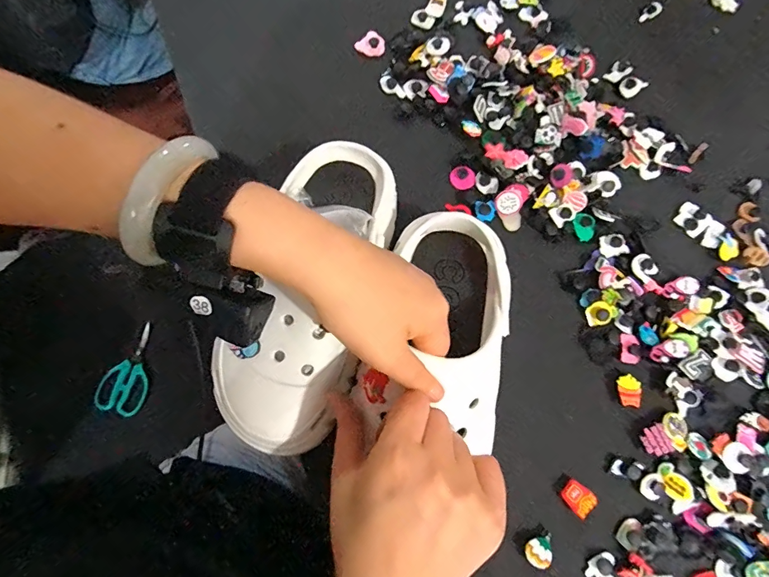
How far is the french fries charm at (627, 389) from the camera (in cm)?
35.4
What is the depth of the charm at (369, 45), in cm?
44.8
